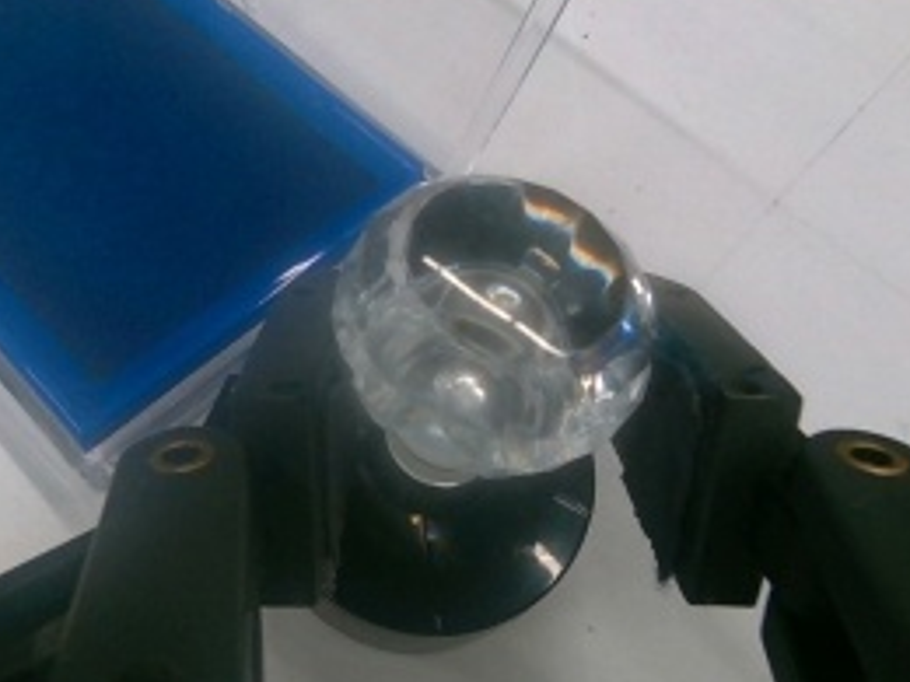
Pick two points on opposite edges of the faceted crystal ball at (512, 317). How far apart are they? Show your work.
Physical span: about 3.4 cm
Edges: (355, 378), (636, 270)
Span in pixels = sqrt((636 - 355)^2 + (378 - 270)^2) = 301 px
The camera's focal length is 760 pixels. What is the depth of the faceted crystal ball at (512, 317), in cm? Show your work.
Distance = focal length * physical span / span in pixels = 760 * 3.4 / 301 = 8.6 cm
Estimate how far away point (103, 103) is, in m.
0.156
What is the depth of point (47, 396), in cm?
12.2
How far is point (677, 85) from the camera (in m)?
0.206
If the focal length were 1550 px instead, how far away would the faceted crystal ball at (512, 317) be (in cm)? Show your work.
Distance = focal length * physical span / span in pixels = 1550 * 3.4 / 301 = 17.5 cm
